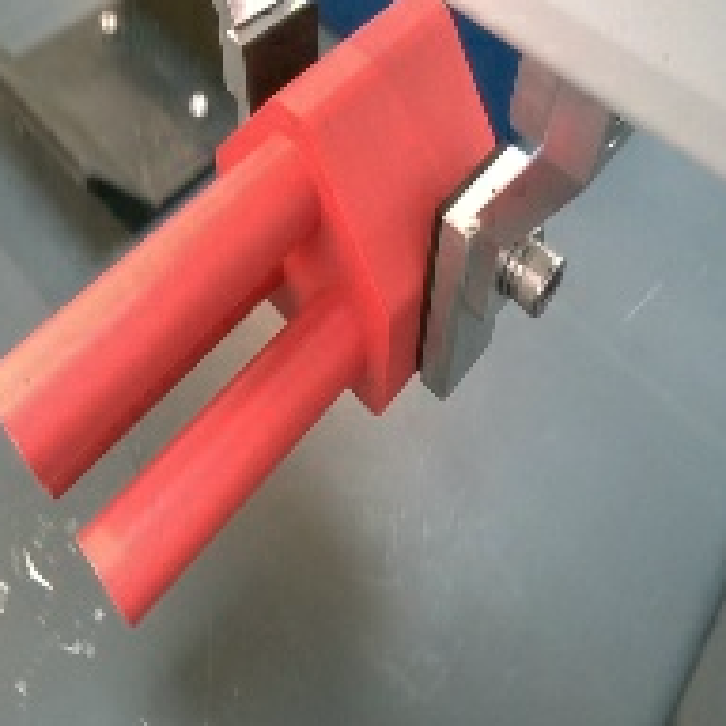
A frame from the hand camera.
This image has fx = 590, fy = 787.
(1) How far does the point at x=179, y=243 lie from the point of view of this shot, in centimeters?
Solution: Close to 10 cm.
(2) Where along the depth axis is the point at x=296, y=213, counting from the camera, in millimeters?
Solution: The point at x=296, y=213 sits about 113 mm away.
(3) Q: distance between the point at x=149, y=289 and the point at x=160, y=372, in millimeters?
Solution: Somewhere around 11 mm.
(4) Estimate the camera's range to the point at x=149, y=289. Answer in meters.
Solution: Around 0.10 m.
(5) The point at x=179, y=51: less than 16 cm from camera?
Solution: No.
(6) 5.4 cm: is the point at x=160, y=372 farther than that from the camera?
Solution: Yes.
